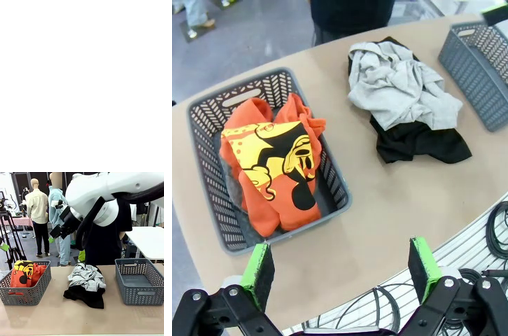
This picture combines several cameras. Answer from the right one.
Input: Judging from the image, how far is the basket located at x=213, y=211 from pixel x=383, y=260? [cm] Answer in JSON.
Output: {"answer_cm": 34.1}
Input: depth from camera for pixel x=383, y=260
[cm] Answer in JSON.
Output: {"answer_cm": 49.4}
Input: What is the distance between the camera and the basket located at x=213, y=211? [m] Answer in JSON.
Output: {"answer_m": 0.372}
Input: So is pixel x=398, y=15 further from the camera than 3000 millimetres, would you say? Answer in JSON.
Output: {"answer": false}
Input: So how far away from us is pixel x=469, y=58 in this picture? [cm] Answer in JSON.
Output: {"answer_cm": 55.3}
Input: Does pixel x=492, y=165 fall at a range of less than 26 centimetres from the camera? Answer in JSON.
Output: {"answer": false}
